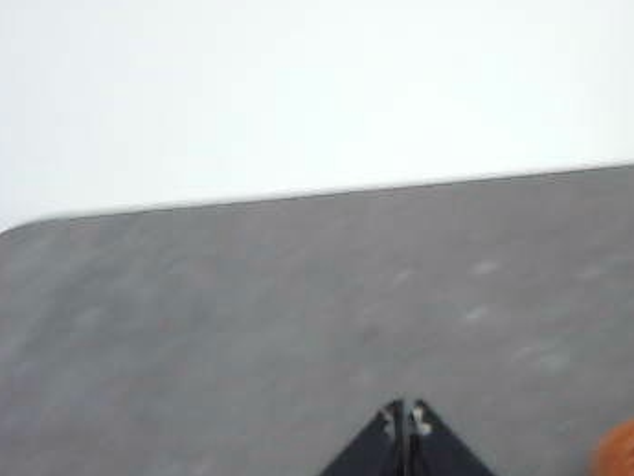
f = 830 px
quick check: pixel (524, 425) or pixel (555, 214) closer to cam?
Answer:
pixel (524, 425)
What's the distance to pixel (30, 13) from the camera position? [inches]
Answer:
approximately 29.3 inches
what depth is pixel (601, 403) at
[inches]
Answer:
approximately 18.5 inches
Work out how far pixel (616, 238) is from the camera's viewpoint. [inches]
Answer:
approximately 25.8 inches
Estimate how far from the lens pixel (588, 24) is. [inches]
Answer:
approximately 29.6 inches
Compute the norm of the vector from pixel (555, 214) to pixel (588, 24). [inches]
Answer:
approximately 7.3 inches
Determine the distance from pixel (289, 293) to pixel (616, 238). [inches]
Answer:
approximately 10.5 inches
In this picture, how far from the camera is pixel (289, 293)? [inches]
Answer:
approximately 25.0 inches
